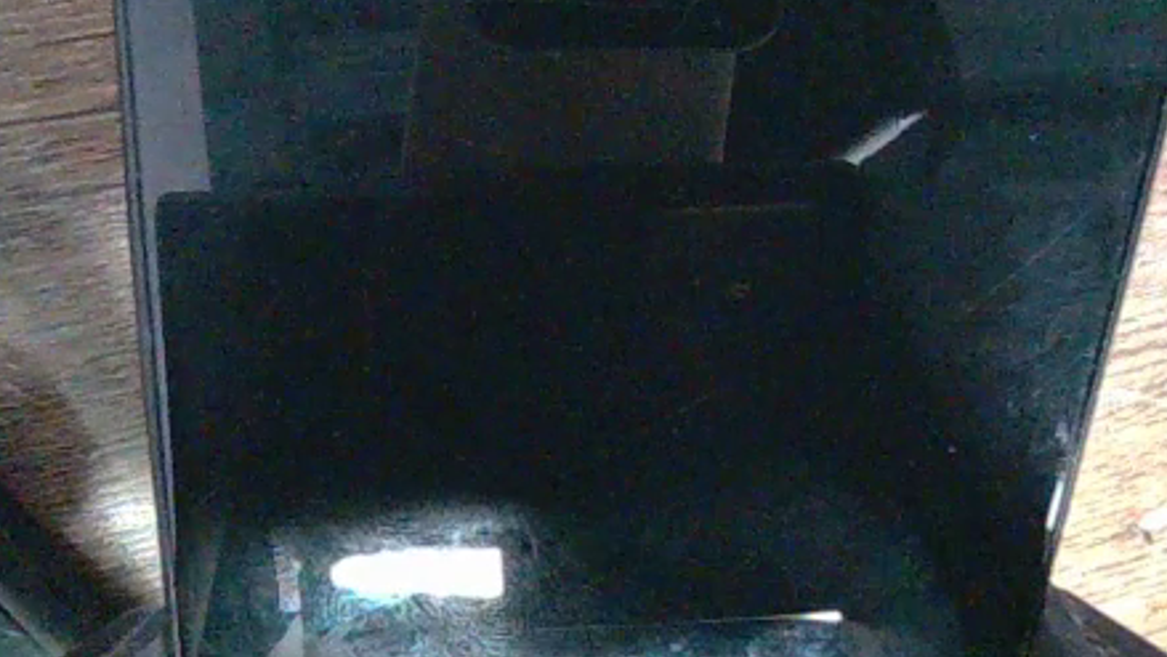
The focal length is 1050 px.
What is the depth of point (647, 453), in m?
0.078
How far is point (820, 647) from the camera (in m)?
0.084
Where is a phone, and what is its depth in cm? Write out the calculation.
Pixel: (626, 320)
Edge pixels: (136, 268), (1123, 268)
Size in pixels = 1123 - 136 = 987 px
Physical size ≈ 7.0 cm
Depth = focal length * physical size / size in pixels = 1050 * 7.0 / 987 = 7.4 cm
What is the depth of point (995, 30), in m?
0.069
